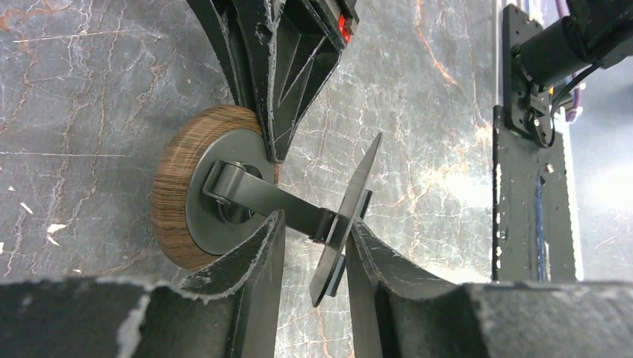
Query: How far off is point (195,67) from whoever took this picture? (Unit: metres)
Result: The camera is 0.234 metres from point (195,67).
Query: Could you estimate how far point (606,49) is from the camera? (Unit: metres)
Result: 0.315 metres, roughly.
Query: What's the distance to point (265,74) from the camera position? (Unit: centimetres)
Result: Close to 16.6 centimetres.
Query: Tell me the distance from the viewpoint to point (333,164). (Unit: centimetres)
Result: Point (333,164) sits about 26.0 centimetres away.
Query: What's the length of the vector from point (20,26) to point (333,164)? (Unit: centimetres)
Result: It's about 21.8 centimetres.
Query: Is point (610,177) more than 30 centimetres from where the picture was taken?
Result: yes
